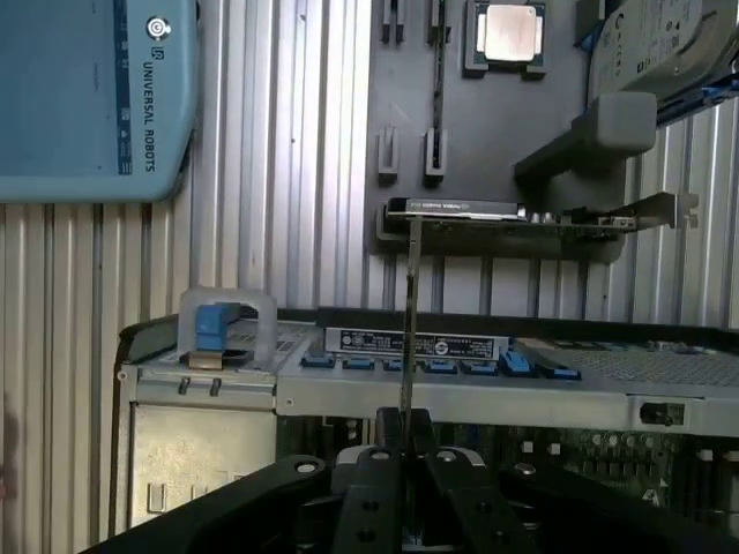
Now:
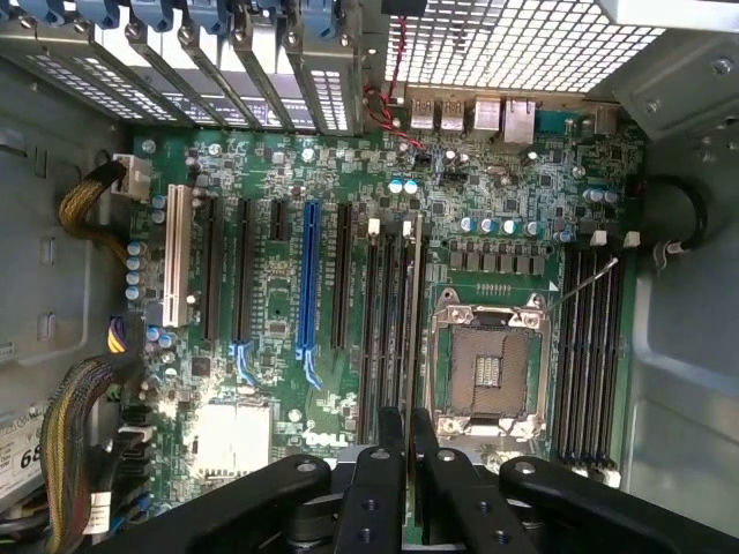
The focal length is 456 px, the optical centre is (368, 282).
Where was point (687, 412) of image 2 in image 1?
out of view
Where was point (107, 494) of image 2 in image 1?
out of view
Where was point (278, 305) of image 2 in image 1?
hidden
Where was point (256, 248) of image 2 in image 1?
hidden
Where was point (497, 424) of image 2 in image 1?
out of view
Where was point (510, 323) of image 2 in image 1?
hidden
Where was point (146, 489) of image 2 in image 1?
out of view
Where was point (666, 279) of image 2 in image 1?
out of view
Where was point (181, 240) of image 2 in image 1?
hidden
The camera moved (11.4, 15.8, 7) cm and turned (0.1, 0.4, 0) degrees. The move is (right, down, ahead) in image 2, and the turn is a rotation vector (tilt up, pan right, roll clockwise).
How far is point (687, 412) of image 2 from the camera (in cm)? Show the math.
In image 1: out of view, so can't triangulate
Estimated depth ≈ 23.9 cm
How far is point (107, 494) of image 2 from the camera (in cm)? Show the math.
In image 1: out of view, so can't triangulate
Estimated depth ≈ 24.2 cm
